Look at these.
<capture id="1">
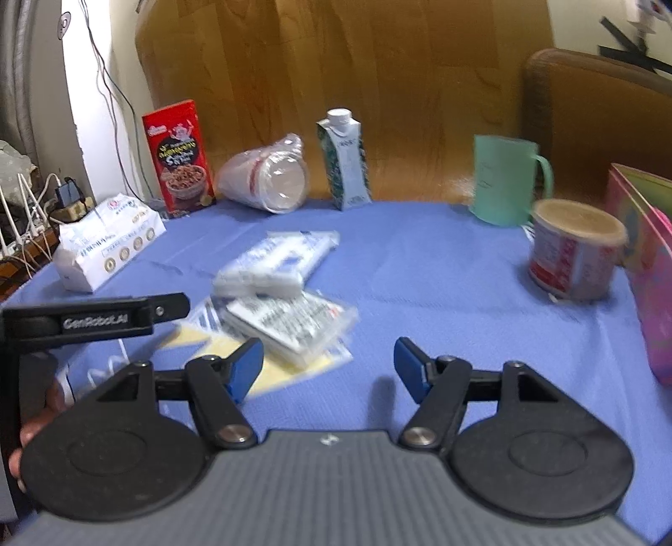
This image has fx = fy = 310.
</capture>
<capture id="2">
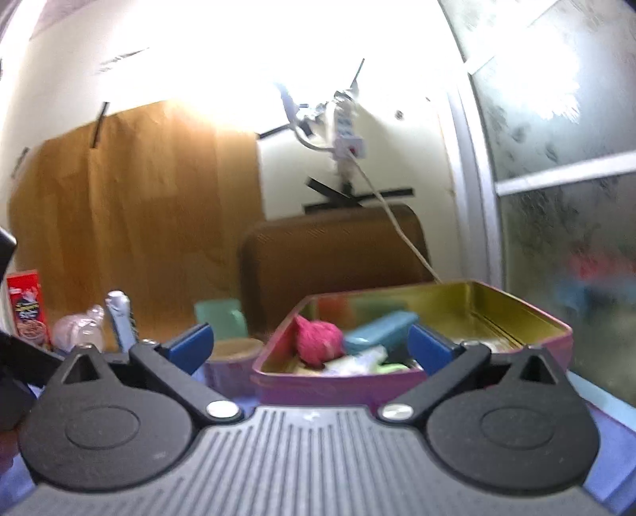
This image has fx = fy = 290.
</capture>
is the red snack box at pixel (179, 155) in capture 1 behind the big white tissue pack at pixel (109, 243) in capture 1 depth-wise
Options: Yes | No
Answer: Yes
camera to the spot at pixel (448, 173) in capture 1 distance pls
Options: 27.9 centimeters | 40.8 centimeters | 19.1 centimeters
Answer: 40.8 centimeters
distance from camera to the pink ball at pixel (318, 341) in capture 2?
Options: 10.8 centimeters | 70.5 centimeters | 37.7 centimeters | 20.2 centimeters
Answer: 37.7 centimeters
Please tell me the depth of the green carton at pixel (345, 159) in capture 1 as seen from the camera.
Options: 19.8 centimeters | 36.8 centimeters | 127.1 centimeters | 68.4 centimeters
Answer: 36.8 centimeters
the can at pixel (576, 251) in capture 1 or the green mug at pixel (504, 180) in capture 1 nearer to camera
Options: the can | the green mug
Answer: the can
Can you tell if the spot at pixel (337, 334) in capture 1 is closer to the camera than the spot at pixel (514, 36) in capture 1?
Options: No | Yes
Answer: Yes
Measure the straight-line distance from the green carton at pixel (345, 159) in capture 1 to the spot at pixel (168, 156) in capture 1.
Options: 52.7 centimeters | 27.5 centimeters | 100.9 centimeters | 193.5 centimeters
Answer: 27.5 centimeters
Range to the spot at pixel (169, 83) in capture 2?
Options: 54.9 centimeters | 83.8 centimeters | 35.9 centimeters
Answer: 54.9 centimeters
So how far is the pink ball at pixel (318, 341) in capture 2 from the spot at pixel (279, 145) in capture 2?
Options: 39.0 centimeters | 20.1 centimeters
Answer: 39.0 centimeters
